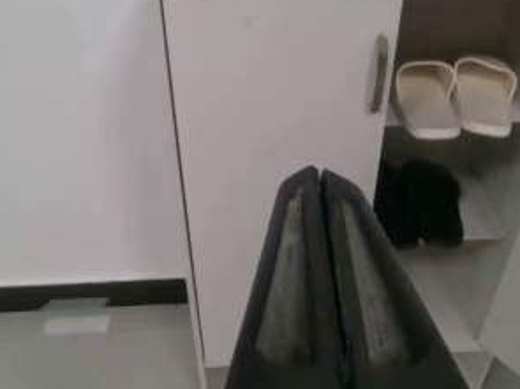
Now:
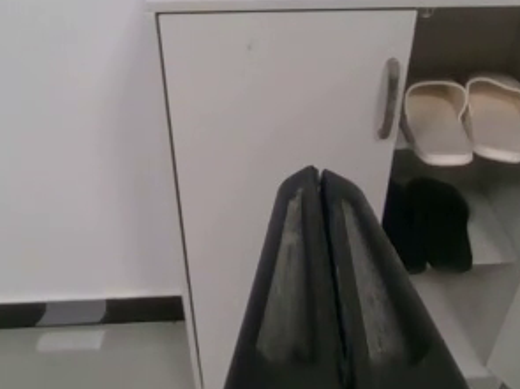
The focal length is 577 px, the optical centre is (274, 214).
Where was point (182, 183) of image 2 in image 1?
[184, 158]
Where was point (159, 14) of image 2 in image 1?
out of view
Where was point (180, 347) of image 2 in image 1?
[184, 329]
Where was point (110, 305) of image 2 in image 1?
[115, 288]
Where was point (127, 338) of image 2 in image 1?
[132, 321]
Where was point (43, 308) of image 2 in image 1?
[50, 291]
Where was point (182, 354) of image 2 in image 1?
[186, 336]
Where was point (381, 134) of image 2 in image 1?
[372, 108]
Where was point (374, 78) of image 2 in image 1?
[364, 54]
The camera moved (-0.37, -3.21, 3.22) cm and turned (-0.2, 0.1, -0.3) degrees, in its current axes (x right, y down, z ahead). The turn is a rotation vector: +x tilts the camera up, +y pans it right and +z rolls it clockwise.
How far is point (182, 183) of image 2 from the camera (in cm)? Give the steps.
Same point in image 1: (184, 158)
Lens distortion: small
With the camera's turn undone = (184, 158) rotated by (0.2, -0.1, 0.3) degrees = (183, 155)
Parallax in y = 155 - 183 = -28 px
Pixels from centre = 155 - 214 = -59 px
Depth = (focal length * move down - pixels from centre * move ahead) / parallax = (577 * (-3.21) - (-59) * 3.22) / (-28) = (-1852.17 - (-189.98)) / (-28) = -1662.19 / (-28) = 59.4 cm
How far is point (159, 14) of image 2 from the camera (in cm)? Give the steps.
Same point in image 1: out of view, so can't triangulate
Depth by eye ~ 47.6 cm
